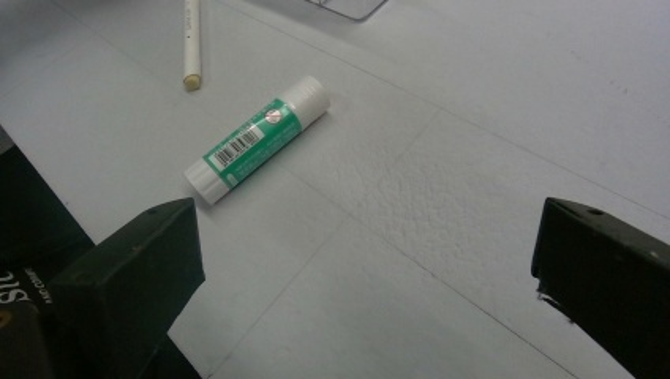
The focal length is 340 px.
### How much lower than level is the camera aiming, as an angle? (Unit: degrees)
61 deg

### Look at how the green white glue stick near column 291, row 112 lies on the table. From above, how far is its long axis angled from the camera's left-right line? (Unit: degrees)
43 deg

